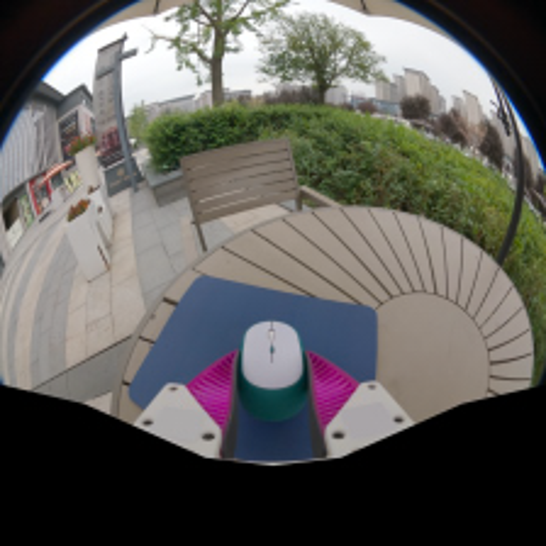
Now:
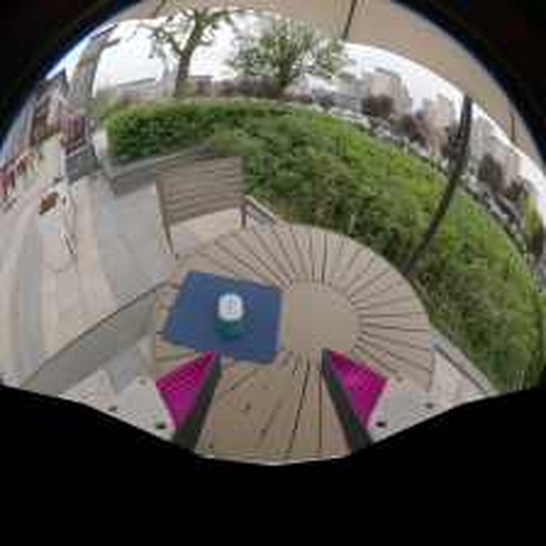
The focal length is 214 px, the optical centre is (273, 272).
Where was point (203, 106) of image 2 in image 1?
[244, 111]
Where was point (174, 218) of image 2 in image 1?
[207, 213]
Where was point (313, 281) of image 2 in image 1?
[423, 293]
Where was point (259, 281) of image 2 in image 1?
[331, 296]
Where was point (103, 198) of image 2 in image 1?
[145, 208]
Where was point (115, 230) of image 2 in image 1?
[155, 238]
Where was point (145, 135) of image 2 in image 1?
[185, 142]
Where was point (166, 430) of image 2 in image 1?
on the gripper
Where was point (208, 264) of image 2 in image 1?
[236, 265]
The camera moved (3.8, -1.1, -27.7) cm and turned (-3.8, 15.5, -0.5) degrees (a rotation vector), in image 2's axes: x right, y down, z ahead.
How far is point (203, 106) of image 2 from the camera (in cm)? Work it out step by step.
Same point in image 1: (244, 111)
Lens distortion: too large to triangulate
Depth: about 245.8 cm
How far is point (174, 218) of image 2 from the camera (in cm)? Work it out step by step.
Same point in image 1: (207, 213)
Lens distortion: too large to triangulate
Depth: about 95.1 cm
